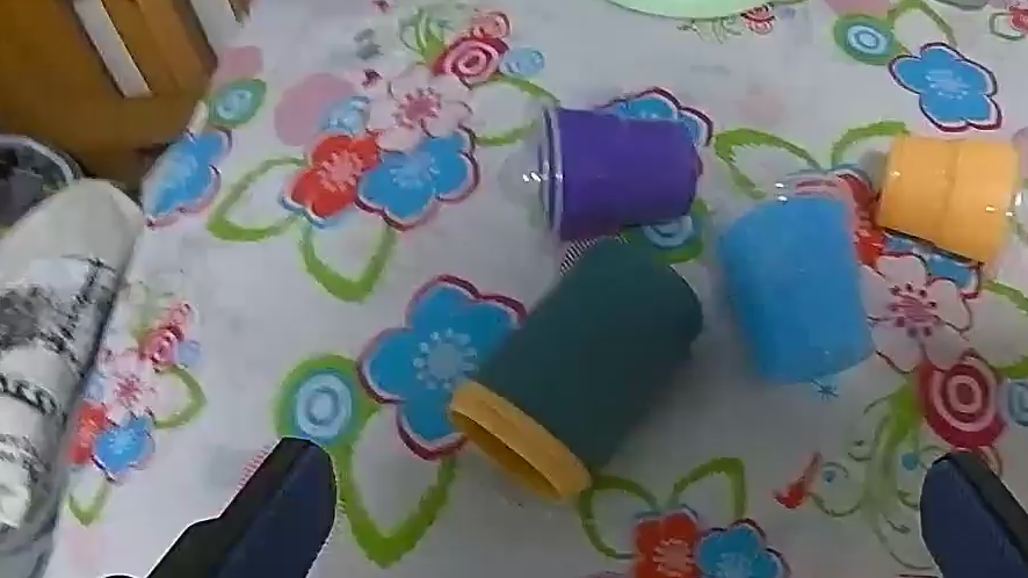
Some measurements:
**Question:** Asked to hand over the left-hand one of the two as seen in the picture, which would you give, the purple cup @ 613,172 or the blue cup @ 787,255?
**Answer:** The purple cup

**Question:** If the orange cup @ 948,193 were pushed sideways toward the image's middle, would it go left or right?
**Answer:** Left

**Question:** Suppose the lens faces north horizontally: is the orange cup @ 948,193 more to the west or east of the image centre?
**Answer:** East

